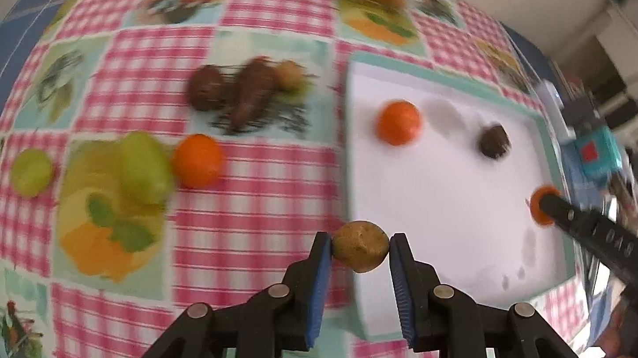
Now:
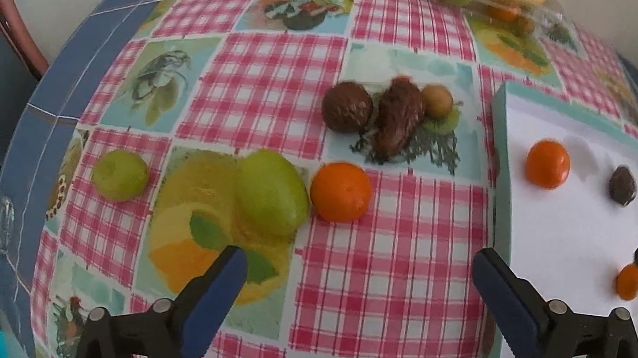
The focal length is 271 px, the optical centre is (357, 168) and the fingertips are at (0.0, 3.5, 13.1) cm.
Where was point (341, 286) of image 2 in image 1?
[208, 245]
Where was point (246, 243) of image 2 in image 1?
[130, 217]
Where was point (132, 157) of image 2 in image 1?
[39, 155]
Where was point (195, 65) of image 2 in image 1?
[88, 64]
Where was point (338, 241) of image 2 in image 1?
[202, 205]
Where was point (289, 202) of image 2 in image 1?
[155, 175]
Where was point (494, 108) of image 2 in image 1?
[346, 78]
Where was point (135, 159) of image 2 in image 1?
[42, 157]
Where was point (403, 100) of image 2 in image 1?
[251, 77]
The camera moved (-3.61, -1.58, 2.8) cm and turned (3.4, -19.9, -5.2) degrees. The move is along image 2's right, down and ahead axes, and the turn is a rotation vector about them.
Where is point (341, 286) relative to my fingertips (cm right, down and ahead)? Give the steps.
Same point in image 1: (208, 245)
Lens distortion: noticeable, but triangulation still works here
Without the rotation = (208, 245) rotated by (-3.4, 19.9, 5.2) degrees = (307, 244)
Disparity in y = 244 - 286 = -42 px
Pixels from centre = 244 - 168 = 76 px
Depth = (focal length × move down - pixels from centre × move ahead) / disparity = (271 × (-1.58) - 76 × 2.8) / (-42) = (-428.18 - 212.8) / (-42) = -640.98 / (-42) = 15.3 cm
Right of the camera ≈ -1.0 cm
Down from the camera ≈ 7.1 cm
From the fingertips = (right, down, depth) - fingertips = (-1.0, 7.1, 15.3) - (0.0, 3.5, 13.1) = (-1.0, 3.6, 2.2) cm
Between the fingers? no
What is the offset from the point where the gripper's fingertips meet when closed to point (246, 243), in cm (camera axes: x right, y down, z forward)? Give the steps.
Same point in image 1: (130, 217)
Lens distortion: noticeable, but triangulation still works here
Without the rotation = (130, 217) rotated by (-3.4, 19.9, 5.2) degrees = (253, 210)
Disparity in y = 210 - 243 = -33 px
Pixels from centre = 210 - 168 = 42 px
Depth = (focal length × move down - pixels from centre × move ahead) / disparity = (271 × (-1.58) - 42 × 2.8) / (-33) = (-428.18 - 117.6) / (-33) = -545.78 / (-33) = 16.5 cm
Right of the camera ≈ -7.4 cm
Down from the camera ≈ 5.0 cm
From the fingertips = (right, down, depth) - fingertips = (-7.4, 5.0, 16.5) - (0.0, 3.5, 13.1) = (-7.4, 1.5, 3.4) cm
Between the fingers? no
